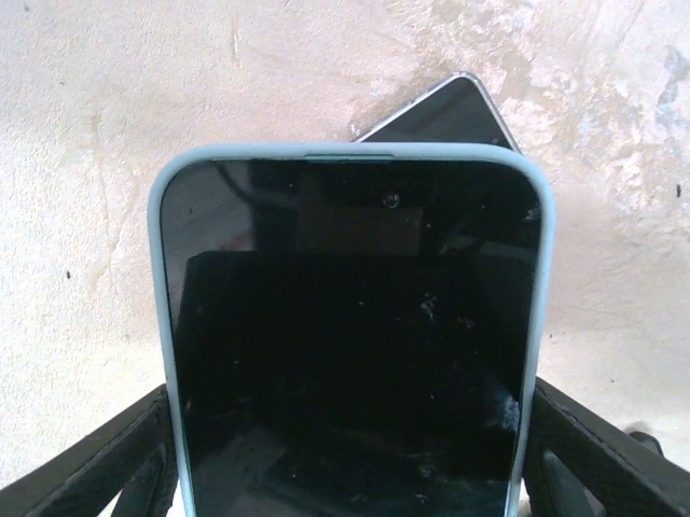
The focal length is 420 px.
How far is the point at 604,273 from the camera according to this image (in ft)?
0.93

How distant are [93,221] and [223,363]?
14.6cm

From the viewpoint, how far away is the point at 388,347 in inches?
3.29

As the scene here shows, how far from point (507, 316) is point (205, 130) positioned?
17.5cm

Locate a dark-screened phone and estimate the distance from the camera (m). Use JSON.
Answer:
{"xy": [352, 345], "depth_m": 0.084}

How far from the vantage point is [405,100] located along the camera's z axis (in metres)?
0.24

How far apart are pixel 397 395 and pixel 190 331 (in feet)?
0.14

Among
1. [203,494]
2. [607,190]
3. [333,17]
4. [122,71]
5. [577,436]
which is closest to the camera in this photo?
[577,436]

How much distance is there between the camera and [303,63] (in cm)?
21.9

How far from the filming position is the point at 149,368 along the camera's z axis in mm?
202

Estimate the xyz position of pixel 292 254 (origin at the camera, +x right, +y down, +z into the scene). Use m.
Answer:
(-0.009, 0.000, 0.081)

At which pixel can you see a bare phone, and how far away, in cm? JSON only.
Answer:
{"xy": [450, 113], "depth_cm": 23.1}

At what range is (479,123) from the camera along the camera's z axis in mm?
236

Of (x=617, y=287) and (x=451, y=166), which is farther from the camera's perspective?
(x=617, y=287)

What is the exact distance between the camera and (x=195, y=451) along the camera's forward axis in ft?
0.29

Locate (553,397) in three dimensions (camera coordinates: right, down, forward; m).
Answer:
(0.041, 0.027, 0.079)

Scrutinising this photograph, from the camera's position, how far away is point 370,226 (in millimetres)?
79

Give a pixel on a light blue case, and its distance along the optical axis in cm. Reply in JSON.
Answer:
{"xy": [345, 152], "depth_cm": 7.8}

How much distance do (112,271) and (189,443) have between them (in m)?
0.14

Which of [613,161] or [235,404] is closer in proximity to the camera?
[235,404]
